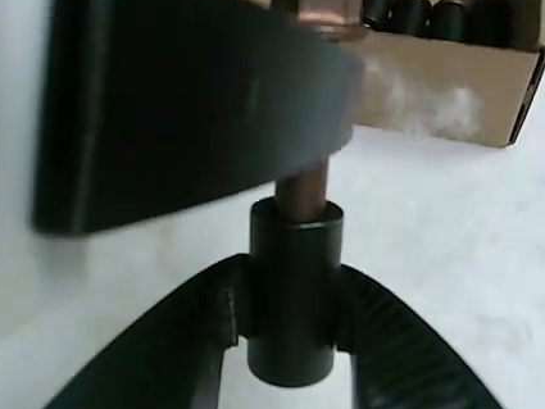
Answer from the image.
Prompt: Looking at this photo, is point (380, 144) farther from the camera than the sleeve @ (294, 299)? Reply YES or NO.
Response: YES

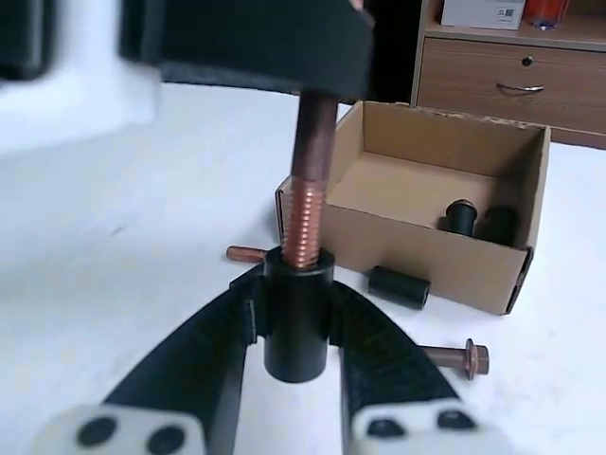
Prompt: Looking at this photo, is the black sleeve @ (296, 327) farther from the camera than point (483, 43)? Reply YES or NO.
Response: NO

